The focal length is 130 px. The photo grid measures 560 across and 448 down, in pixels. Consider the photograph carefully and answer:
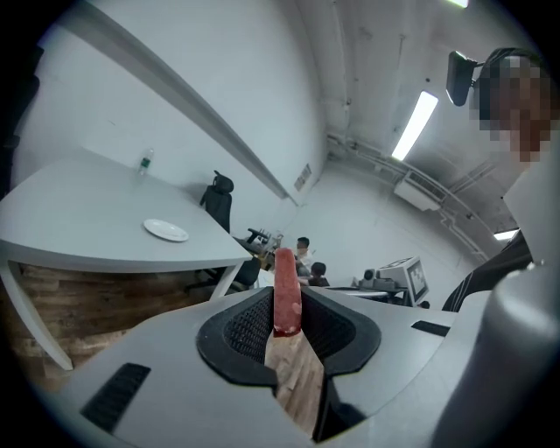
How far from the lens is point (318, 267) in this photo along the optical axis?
175.2 cm

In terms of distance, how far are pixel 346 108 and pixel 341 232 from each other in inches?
91.73

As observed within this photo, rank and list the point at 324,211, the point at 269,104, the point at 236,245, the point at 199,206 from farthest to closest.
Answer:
the point at 324,211
the point at 269,104
the point at 199,206
the point at 236,245

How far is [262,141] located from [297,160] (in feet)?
2.972

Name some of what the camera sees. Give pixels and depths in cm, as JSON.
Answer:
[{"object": "meat", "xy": [286, 288], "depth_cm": 9.7}]

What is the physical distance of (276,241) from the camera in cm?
272.5

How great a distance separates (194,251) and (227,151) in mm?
1230

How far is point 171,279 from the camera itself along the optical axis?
3.160ft

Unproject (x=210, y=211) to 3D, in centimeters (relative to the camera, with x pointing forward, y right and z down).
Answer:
(99.8, -58.3, -10.2)

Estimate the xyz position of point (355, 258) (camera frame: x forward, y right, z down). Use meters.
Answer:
(2.572, 1.568, 0.745)

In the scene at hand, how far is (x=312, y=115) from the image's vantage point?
1.736 m

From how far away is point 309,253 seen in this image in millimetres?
2489

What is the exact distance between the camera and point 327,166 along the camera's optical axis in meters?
3.173

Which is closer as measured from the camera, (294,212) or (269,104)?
(269,104)

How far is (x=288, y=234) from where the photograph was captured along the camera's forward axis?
3162 mm

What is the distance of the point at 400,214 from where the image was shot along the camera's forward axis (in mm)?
2394

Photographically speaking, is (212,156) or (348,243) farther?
(348,243)

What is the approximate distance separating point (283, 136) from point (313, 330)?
1.949m
